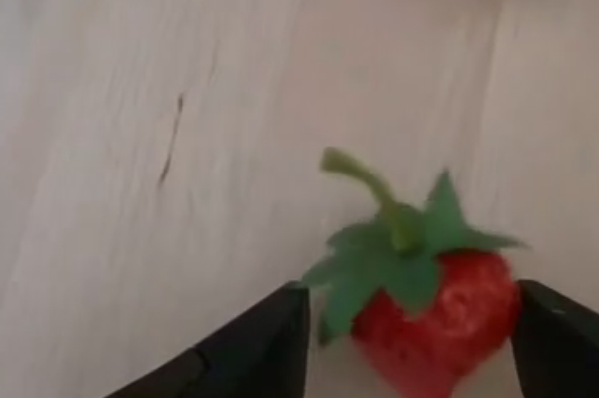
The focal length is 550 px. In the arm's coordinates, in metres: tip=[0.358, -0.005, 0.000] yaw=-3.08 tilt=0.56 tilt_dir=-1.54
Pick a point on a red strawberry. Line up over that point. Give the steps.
Red strawberry: at (415, 274)
Where the gripper would land: (397, 308)
Offset right in the image ≈ 0.001 m
Offset up in the image ≈ 0.005 m
Image right, in the arm's axes = (cos(yaw), sin(yaw)) = (cos(-3.08), sin(-3.08)) = (-0.998, -0.062)
Image up, in the arm's axes = (-sin(yaw), cos(yaw)) = (0.062, -0.998)
Move = offset right · image right + offset up · image up = 0.001 · (-0.998, -0.062) + 0.005 · (0.062, -0.998) = (-0.001, -0.005) m
New position = tip + move = (0.358, -0.005) + (-0.001, -0.005) = (0.357, -0.010) m
Length of the move = √((-0.001)² + (-0.005)²) = 0.005 m
Lined up before the move (within 0.02 m)? 0.005 < 0.02, so yes
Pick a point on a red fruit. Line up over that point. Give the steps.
Red fruit: at (427, 349)
Where the gripper would land: (397, 308)
Offset right in the image ≈ 0.003 m
Offset up in the image ≈ -0.007 m
Image right, in the arm's axes = (cos(yaw), sin(yaw)) = (cos(-3.08), sin(-3.08)) = (-0.998, -0.062)
Image up, in the arm's axes = (-sin(yaw), cos(yaw)) = (0.062, -0.998)
Move = offset right · image right + offset up · image up = 0.003 · (-0.998, -0.062) + (-0.007) · (0.062, -0.998) = (-0.003, 0.007) m
New position = tip + move = (0.358, -0.005) + (-0.003, 0.007) = (0.355, 0.002) m
Length of the move = √((-0.003)² + 0.007²) = 0.008 m
Lined up before the move (within 0.02 m)? 0.008 < 0.02, so yes
